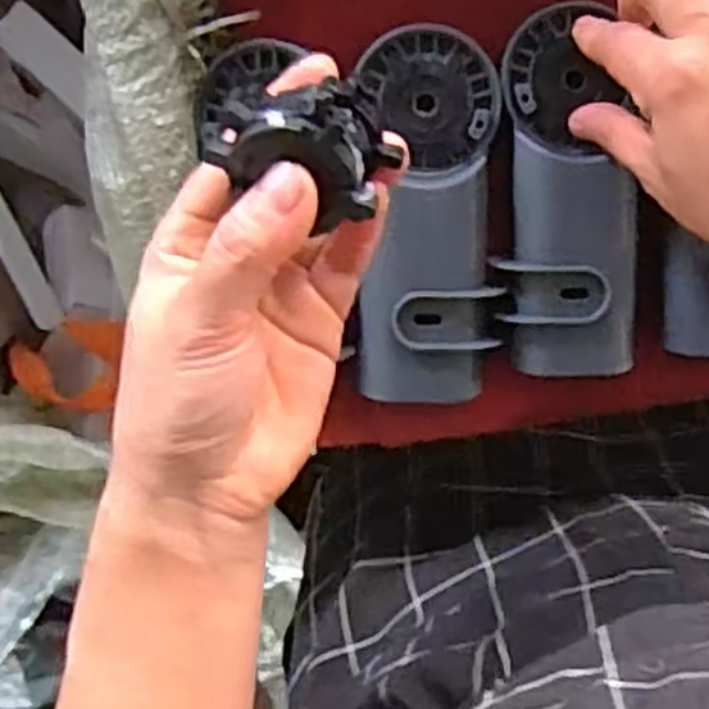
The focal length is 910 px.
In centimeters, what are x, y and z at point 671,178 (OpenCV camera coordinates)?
(11.6, -6.4, 31.8)

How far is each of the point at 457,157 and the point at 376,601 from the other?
0.698ft

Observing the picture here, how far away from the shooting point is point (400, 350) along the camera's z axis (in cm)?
40.2

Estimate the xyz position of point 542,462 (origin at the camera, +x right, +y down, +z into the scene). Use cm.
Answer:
(10.6, 5.8, 51.4)

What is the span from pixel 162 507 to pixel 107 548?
0.022 meters

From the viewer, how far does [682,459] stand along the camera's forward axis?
1.641ft

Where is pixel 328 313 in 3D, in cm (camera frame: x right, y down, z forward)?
(-0.8, -1.5, 31.9)

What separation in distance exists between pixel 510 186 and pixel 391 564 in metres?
0.199

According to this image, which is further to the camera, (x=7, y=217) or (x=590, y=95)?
(x=7, y=217)

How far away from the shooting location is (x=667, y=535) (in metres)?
0.382

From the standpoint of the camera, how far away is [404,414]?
0.432 meters

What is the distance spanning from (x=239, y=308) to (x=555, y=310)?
17.4cm

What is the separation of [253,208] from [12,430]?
14.16 inches

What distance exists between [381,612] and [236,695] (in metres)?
0.145

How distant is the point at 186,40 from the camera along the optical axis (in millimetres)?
389

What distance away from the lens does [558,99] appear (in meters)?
0.388

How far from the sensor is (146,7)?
0.381 metres

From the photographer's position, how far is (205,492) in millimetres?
288

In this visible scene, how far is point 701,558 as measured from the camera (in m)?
0.358
